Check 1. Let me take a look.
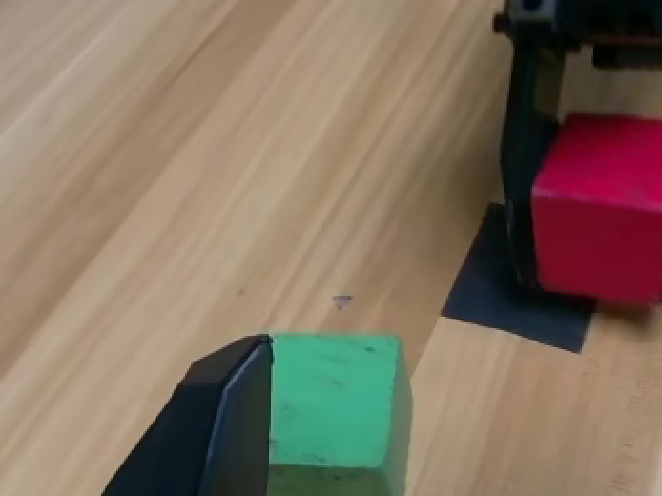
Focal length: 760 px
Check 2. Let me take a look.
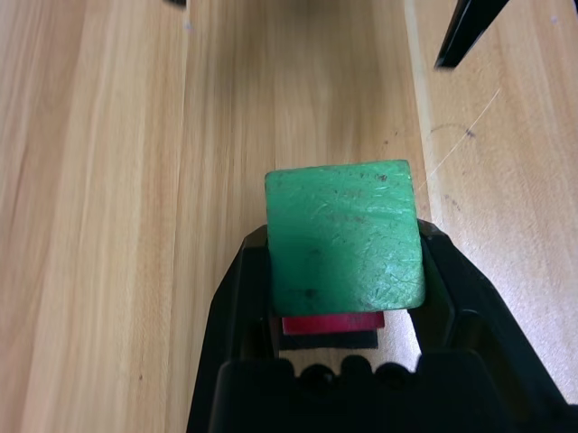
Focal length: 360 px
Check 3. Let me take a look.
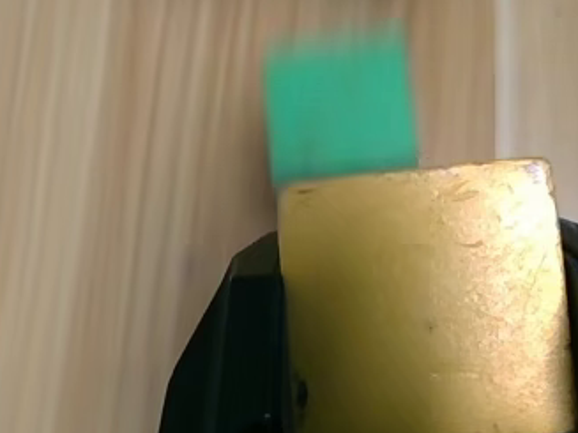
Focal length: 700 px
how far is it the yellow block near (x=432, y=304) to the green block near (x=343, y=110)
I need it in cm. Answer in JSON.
{"result_cm": 10.4}
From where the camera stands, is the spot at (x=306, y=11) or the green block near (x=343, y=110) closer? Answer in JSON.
{"result": "green block near (x=343, y=110)"}
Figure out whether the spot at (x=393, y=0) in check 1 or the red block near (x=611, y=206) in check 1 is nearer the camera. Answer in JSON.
{"result": "red block near (x=611, y=206) in check 1"}
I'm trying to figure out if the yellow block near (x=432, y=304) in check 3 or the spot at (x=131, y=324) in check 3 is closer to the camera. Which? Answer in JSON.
{"result": "yellow block near (x=432, y=304) in check 3"}
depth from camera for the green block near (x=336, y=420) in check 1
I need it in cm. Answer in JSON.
{"result_cm": 19.8}
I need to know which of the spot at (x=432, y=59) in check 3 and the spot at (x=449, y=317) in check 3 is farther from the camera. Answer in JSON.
{"result": "spot at (x=432, y=59) in check 3"}
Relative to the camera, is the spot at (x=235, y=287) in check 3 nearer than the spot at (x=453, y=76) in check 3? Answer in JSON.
{"result": true}
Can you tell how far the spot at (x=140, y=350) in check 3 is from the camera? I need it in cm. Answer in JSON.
{"result_cm": 26.3}
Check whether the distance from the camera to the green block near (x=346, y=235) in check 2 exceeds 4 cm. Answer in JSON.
{"result": true}
